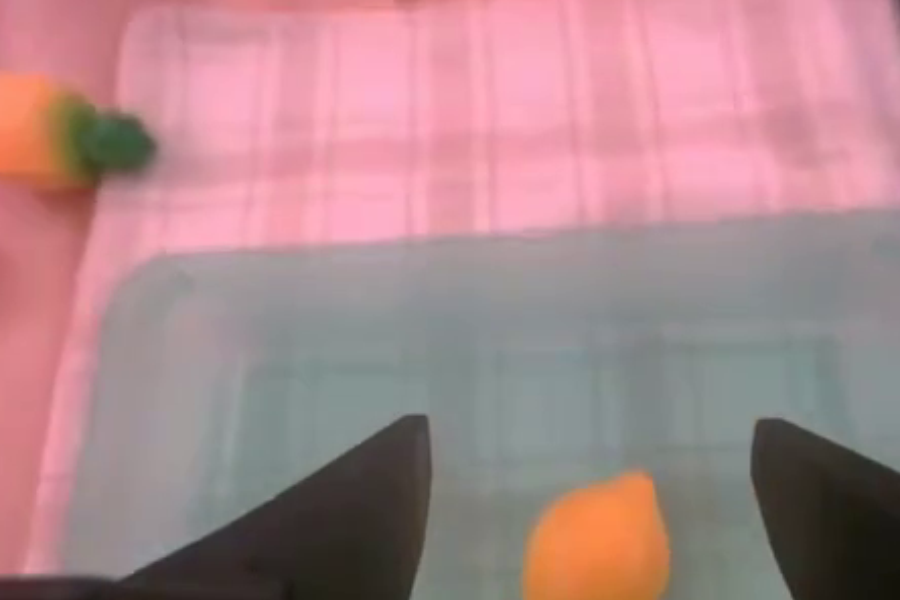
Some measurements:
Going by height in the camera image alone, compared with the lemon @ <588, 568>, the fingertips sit higher.
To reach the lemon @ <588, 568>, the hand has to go right.
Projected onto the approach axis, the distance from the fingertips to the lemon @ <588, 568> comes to 6.6cm.
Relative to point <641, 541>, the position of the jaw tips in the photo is higher.
